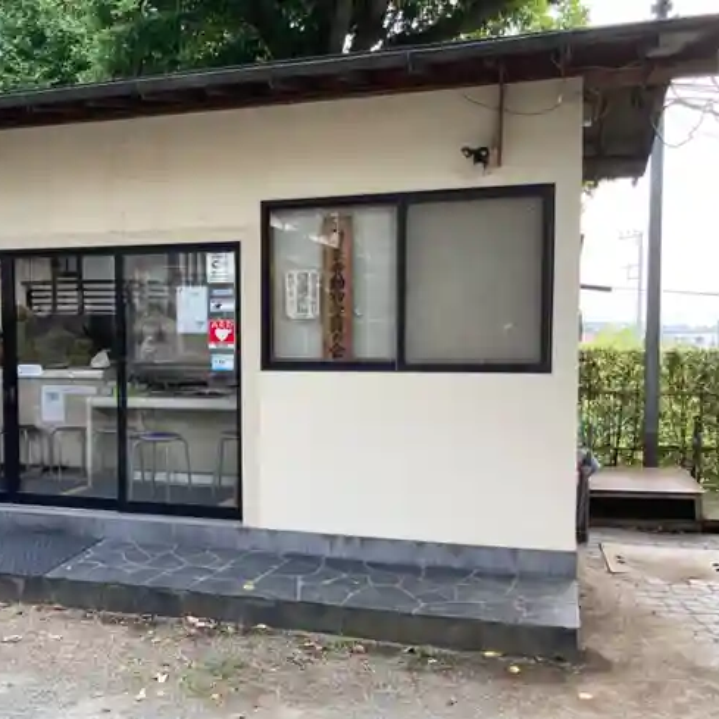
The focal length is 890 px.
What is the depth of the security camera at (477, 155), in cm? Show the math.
Endpoints: (461, 152), (490, 152)
True size ≈ 17.7 cm
Apparent size = 490 - 461 = 29 px
Distance from the camera = focal length · true size / apparent size = 890 · 17.7 / 29 = 543.2 cm
